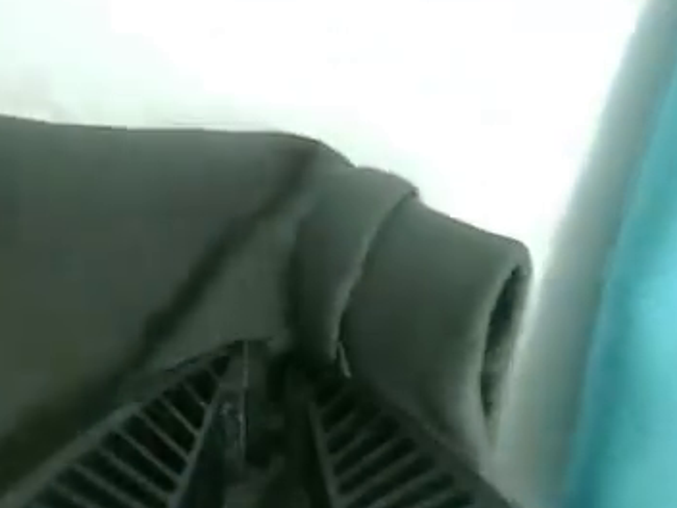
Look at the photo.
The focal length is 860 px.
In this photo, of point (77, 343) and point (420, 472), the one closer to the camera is point (420, 472).
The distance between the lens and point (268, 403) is 12.7 centimeters.
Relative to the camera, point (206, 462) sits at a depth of 11.1 centimeters.
